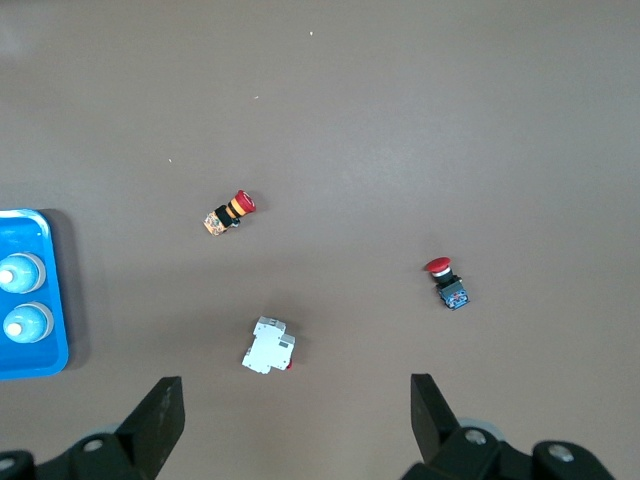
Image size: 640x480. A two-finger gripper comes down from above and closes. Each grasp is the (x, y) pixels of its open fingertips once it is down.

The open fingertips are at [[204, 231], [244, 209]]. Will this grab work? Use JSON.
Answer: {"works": false, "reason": "finger_hits_object"}

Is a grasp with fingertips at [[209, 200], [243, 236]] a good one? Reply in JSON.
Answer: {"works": true}

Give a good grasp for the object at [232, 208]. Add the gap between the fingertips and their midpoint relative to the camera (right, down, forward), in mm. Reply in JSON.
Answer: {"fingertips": [[220, 199], [243, 229]], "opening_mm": 58, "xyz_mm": [-140, -42, 604]}

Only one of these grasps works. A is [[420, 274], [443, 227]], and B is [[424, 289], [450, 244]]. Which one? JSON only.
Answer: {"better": "B", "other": "slips"}

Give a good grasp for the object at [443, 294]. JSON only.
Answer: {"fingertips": [[429, 290], [462, 274]]}

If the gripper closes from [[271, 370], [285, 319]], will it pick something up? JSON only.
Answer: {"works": true}

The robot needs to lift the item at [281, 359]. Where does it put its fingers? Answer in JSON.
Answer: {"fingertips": [[248, 335], [298, 353]]}

